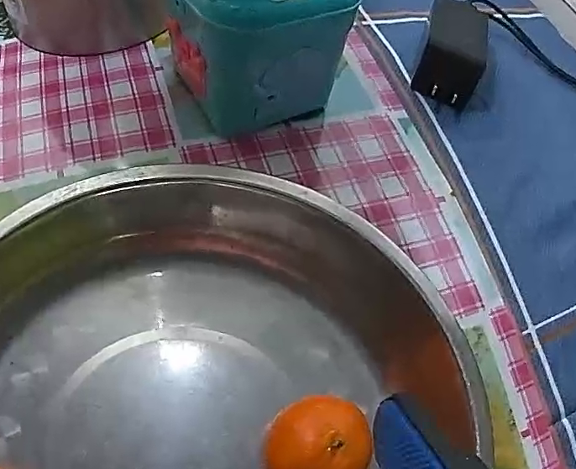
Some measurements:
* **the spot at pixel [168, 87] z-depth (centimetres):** 28.4
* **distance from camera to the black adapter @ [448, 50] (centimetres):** 27.7
